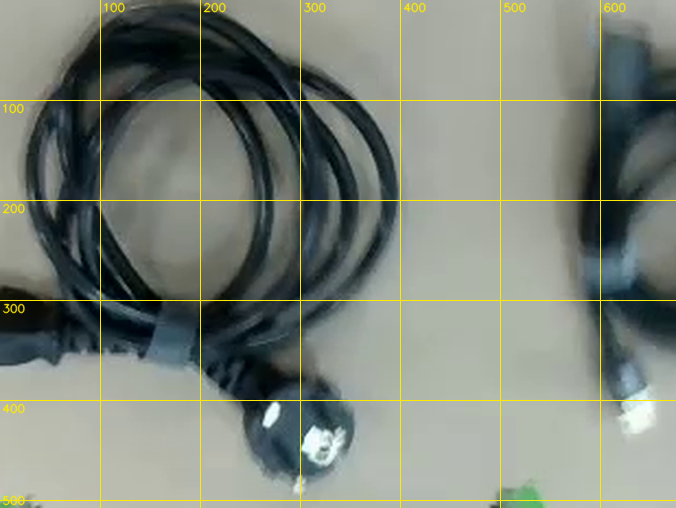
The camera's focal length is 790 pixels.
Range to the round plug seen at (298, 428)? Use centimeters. The round plug seen at (298, 428) sits about 24.8 centimetres away.
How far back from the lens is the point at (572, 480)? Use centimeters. 31.9 centimetres.
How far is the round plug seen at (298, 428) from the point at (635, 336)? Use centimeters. About 15.1 centimetres.
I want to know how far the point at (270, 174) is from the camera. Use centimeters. Around 25.6 centimetres.
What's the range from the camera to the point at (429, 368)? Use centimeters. Estimated at 29.1 centimetres.
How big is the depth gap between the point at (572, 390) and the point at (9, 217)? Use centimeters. Looks like 6.6 centimetres.
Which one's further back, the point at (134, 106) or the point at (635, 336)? The more distant is the point at (635, 336).
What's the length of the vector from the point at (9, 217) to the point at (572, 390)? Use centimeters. roughly 22.2 centimetres
